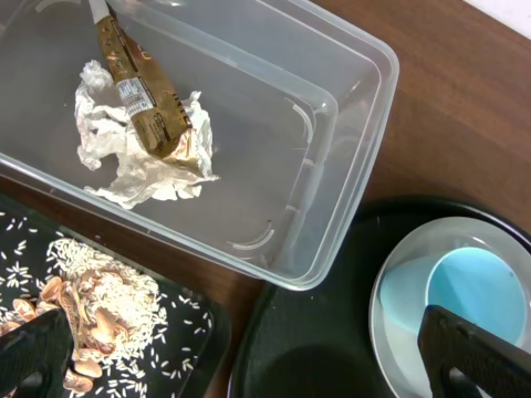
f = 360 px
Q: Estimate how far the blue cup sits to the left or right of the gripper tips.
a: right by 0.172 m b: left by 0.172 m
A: a
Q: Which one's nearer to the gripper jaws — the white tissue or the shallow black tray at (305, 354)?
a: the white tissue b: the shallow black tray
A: a
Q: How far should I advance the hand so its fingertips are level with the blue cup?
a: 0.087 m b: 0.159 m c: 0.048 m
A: b
